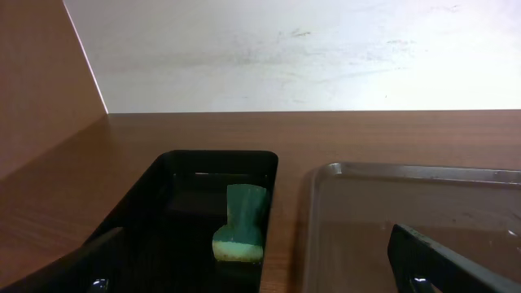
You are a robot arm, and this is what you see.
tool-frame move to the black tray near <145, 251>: left by 0.13 m; down by 0.17 m; forward by 0.15 m
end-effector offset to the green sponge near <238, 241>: left by 0.02 m; down by 0.13 m; forward by 0.13 m
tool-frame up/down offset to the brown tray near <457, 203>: down by 0.14 m
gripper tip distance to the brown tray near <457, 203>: 0.34 m
